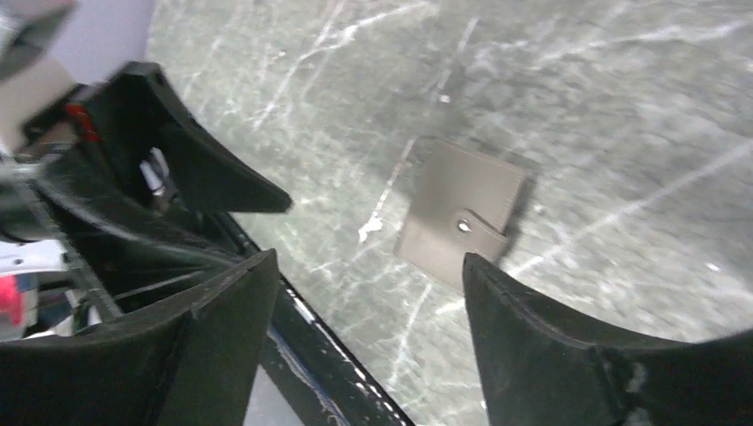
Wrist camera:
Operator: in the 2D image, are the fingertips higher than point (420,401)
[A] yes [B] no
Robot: [A]
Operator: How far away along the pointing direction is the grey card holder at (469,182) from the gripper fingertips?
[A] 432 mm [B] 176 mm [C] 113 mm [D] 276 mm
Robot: [C]
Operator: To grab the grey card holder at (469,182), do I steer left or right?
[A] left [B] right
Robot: [B]
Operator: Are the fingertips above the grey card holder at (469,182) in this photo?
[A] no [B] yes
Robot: [A]
